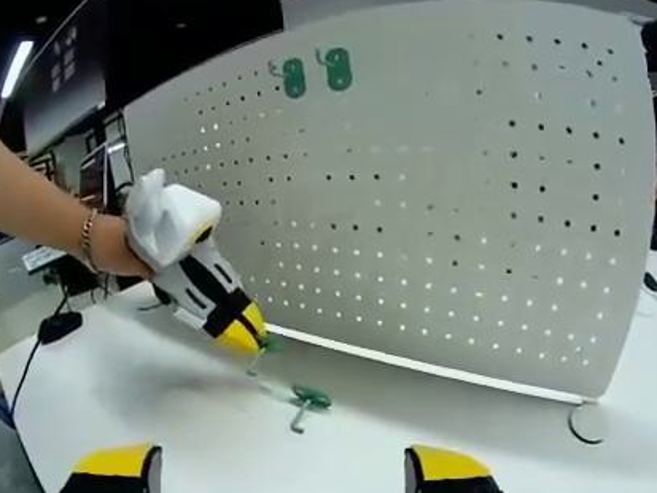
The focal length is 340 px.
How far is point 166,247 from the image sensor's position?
263 millimetres

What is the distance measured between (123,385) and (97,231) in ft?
0.642

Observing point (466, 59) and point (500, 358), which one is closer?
point (466, 59)

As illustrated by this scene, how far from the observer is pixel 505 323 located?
0.289 meters

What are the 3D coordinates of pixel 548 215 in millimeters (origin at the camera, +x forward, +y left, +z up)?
(246, -190, 33)

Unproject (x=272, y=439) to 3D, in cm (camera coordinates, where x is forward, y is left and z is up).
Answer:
(26.1, 4.6, -17.1)

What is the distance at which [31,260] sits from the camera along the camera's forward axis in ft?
2.139

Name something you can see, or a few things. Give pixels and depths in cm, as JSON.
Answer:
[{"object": "white table", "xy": [385, 490], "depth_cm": 20.4}, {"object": "white pegboard", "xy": [466, 188], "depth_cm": 27.9}]

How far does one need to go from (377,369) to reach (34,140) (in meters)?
1.170

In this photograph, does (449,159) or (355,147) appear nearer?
(449,159)

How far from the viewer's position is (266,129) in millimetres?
363

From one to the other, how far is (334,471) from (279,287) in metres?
0.245

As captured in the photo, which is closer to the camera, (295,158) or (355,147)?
(355,147)

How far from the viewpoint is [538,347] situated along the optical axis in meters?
0.274

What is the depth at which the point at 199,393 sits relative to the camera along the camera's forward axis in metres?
0.322

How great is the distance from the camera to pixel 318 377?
1.143 feet

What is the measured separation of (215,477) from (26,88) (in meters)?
1.290

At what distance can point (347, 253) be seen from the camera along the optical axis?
36.0 centimetres
